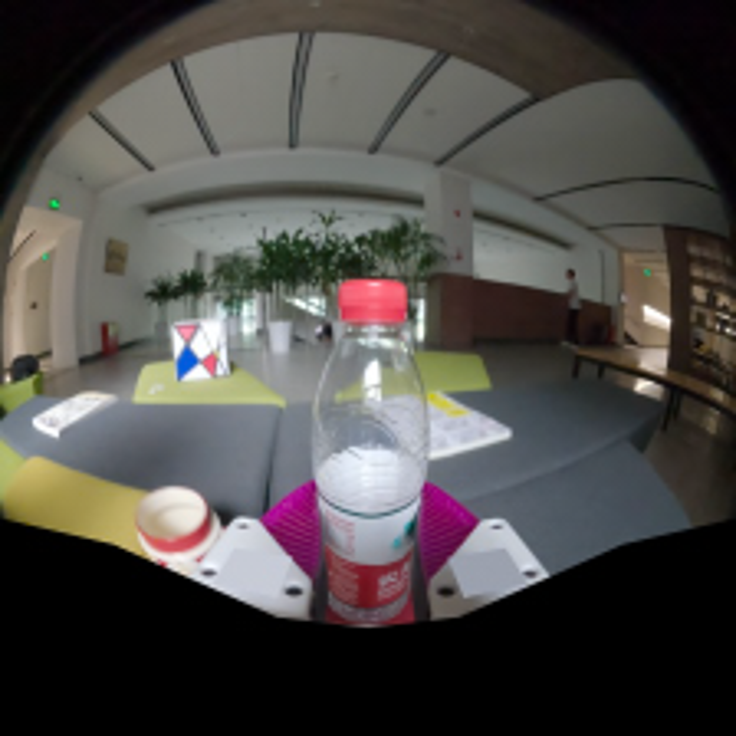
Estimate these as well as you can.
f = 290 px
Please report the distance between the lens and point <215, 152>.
About 277.9 cm.
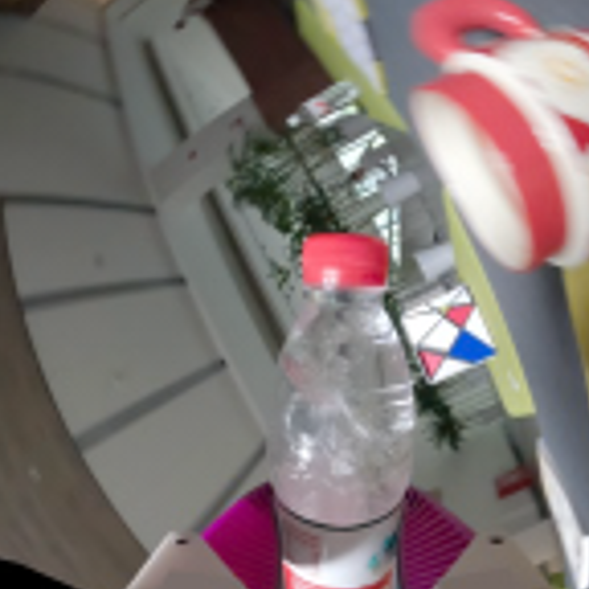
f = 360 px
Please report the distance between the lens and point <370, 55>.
About 50.1 cm.
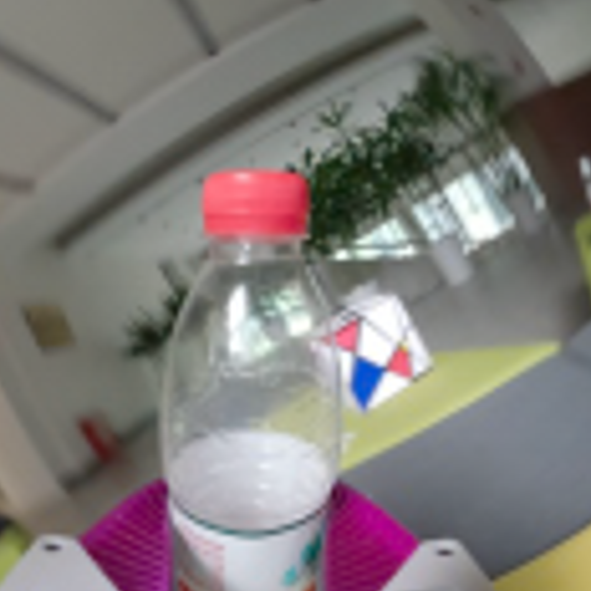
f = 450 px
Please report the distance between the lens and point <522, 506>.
About 41.8 cm.
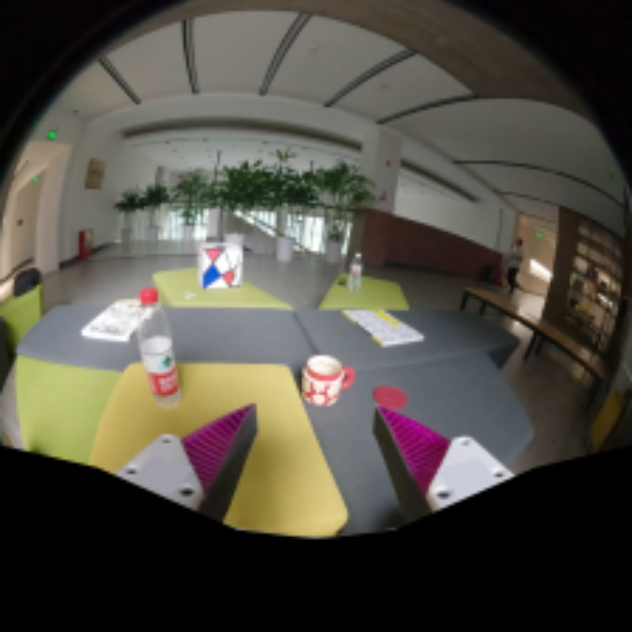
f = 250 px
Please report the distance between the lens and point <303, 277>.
About 338.1 cm.
